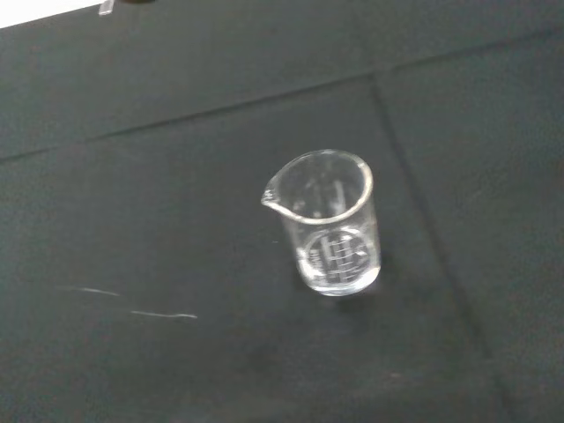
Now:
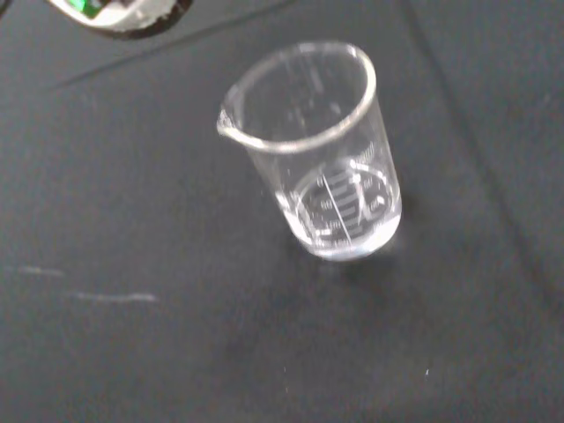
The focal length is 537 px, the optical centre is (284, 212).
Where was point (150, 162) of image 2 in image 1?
[185, 211]
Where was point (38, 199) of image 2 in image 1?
[91, 234]
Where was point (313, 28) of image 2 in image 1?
[314, 117]
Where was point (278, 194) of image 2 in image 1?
[299, 248]
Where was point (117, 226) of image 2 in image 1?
[161, 259]
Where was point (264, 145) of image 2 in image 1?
[299, 218]
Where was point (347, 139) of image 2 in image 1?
[351, 217]
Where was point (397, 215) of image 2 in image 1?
[377, 267]
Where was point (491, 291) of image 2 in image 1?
[437, 322]
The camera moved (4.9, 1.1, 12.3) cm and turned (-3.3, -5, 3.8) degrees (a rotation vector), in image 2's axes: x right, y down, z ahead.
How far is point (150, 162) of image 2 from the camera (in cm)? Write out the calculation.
Match in image 1: (185, 211)
Lens distortion: small
With the camera's turn undone = (185, 211) rotated by (3.3, 5, -3.8) degrees = (232, 185)
Disparity in x = 232 − 150 = 82 px
Pixels from centre = 232 − 284 = -52 px
Depth = (focal length × move right − pixels from centre × move ahead) ÷ disparity = (537 × 4.9 − (-52) × 12.3) ÷ 82 = (2631.3 − (-639.6)) ÷ 82 = 3270.9 ÷ 82 = 39.9 cm
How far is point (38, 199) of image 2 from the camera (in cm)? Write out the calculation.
Match in image 1: (91, 234)
Lens distortion: small
With the camera's turn undone = (91, 234) rotated by (3.3, 5, -3.8) degrees = (143, 214)
Disparity in x = 143 − 38 = 105 px
Pixels from centre = 143 − 284 = -141 px
Depth = (focal length × move right − pixels from centre × move ahead) ÷ disparity = (537 × 4.9 − (-141) × 12.3) ÷ 105 = (2631.3 − (-1734.3)) ÷ 105 = 4365.6 ÷ 105 = 41.6 cm
